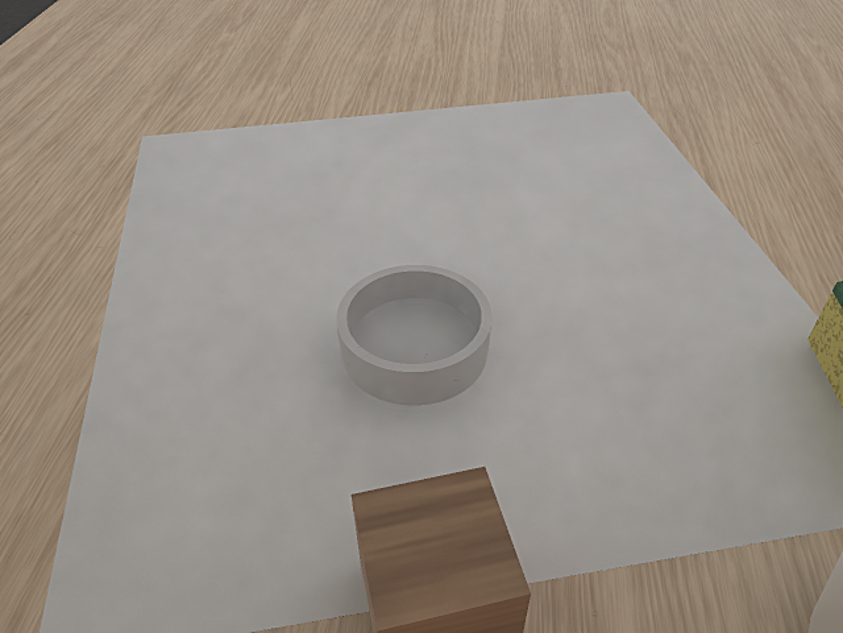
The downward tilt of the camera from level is 43°.
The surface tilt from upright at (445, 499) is 90°.
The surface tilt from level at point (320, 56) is 0°.
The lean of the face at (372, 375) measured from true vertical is 2°.
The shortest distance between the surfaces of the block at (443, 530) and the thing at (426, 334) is 66 mm.
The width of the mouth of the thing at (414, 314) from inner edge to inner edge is 62 mm.
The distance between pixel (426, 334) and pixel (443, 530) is 133 mm.
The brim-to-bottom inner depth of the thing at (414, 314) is 17 mm.
